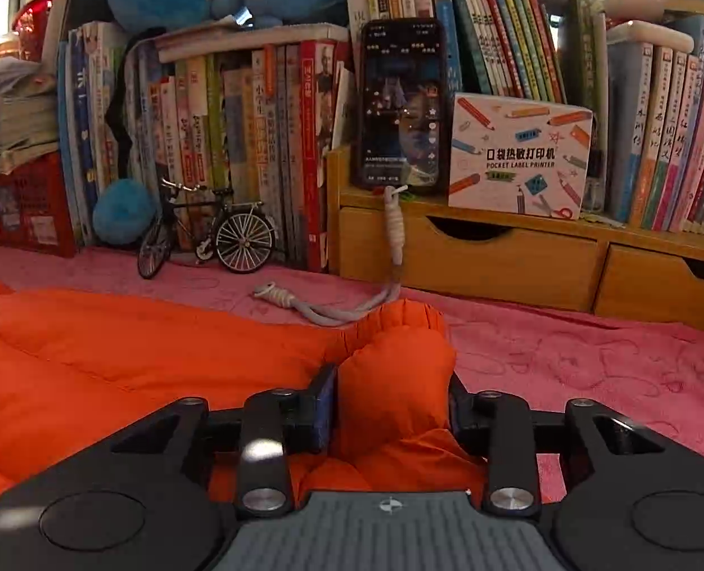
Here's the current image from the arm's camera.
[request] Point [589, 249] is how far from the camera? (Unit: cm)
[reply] 31.3 cm.
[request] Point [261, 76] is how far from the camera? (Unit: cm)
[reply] 37.0 cm.
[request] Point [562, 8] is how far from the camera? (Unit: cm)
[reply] 29.0 cm.
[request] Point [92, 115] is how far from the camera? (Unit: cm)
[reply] 39.4 cm.
